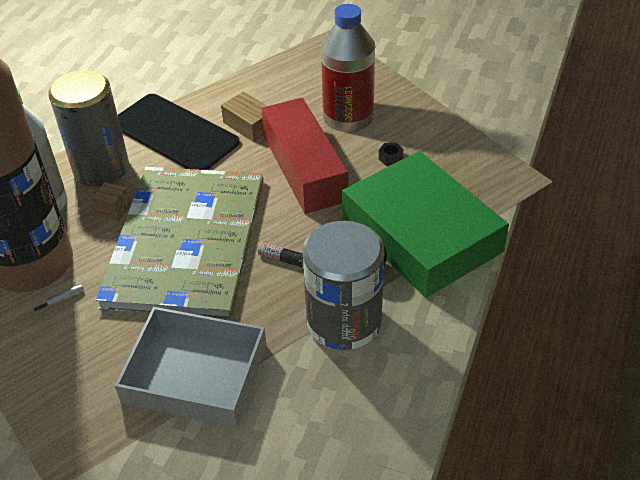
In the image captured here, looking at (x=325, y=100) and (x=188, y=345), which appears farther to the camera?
(x=325, y=100)

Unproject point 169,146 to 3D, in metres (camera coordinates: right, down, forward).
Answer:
(-0.180, -0.112, 1.040)

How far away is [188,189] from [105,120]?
117mm

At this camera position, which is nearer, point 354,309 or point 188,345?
point 354,309

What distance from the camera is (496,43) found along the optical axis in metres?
1.183

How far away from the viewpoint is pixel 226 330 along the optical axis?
0.837 meters

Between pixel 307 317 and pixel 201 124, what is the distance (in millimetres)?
344

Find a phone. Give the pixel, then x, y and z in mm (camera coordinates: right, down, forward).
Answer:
(176,132), at (-175, -131, 1058)

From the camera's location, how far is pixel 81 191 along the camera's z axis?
1002mm

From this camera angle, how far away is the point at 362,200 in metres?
0.916

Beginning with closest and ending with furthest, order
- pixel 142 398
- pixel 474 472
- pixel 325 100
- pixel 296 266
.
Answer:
pixel 142 398 < pixel 296 266 < pixel 325 100 < pixel 474 472

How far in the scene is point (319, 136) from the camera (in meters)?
0.986

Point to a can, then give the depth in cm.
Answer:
(343, 284), 76.1 cm

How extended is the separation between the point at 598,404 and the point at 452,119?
701 millimetres

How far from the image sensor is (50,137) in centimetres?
107.1

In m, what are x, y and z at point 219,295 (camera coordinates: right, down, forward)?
(-0.101, 0.056, 0.870)

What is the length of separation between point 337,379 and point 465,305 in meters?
0.156

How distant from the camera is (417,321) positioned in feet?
2.817

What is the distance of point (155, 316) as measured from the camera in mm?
846
